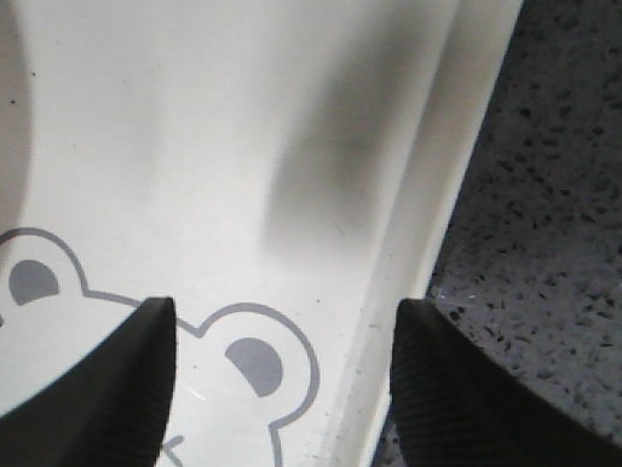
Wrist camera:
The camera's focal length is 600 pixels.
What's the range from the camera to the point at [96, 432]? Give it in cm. 7.3 cm.
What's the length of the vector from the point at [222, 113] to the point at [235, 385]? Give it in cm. 7.2 cm.
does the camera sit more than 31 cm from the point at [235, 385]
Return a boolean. False
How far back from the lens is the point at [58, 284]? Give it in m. 0.167 m.
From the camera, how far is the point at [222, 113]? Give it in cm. 14.5 cm.
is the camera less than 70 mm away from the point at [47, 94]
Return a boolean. False
